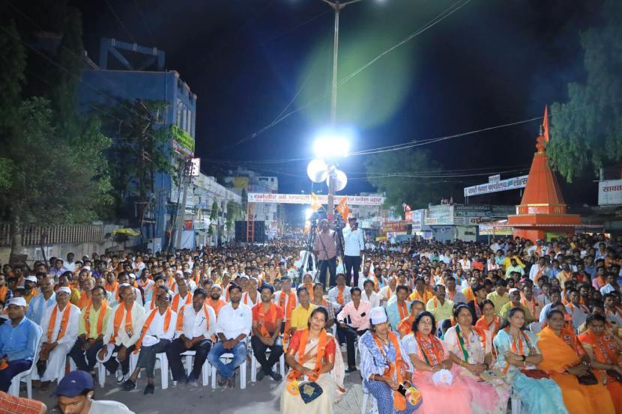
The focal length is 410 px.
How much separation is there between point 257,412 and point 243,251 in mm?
12505

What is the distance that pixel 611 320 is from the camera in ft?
20.0

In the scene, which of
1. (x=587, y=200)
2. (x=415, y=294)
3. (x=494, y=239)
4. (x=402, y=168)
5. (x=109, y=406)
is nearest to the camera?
(x=109, y=406)

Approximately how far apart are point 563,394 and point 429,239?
90.1 feet

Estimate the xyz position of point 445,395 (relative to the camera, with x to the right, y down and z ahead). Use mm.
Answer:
(1398, 1962, 4301)

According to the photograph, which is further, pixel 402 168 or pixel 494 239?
pixel 402 168

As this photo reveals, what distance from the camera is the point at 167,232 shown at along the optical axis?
2470 centimetres

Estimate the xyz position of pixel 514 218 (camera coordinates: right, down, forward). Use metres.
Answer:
(8.87, 0.52, 18.05)

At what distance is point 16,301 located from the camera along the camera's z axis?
5.24 m

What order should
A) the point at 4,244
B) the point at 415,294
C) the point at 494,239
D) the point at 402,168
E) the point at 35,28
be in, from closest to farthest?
the point at 415,294, the point at 4,244, the point at 35,28, the point at 494,239, the point at 402,168

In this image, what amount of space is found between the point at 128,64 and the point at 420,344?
28851 mm

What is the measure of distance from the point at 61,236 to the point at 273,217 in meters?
57.3

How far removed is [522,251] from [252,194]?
16.9 metres

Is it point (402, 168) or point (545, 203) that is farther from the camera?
point (402, 168)

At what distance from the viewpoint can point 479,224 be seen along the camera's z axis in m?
25.1

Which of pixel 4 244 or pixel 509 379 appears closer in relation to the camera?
pixel 509 379

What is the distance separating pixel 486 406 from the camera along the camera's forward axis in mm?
4488

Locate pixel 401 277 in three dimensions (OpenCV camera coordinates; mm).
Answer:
(2141, 1670, 9812)

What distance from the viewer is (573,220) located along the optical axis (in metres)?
17.2

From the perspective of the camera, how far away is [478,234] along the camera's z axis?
26844 mm

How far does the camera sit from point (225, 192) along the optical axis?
35094mm

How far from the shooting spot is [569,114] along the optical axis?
1647 centimetres

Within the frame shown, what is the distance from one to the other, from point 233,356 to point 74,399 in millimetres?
3334
